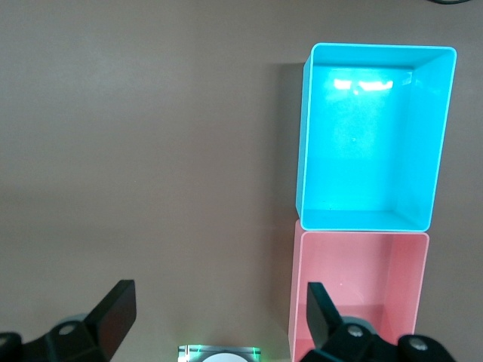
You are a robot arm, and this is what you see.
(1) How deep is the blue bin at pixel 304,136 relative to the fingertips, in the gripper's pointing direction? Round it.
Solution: ~37 centimetres
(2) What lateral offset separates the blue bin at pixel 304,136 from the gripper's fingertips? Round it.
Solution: 12 centimetres to the right
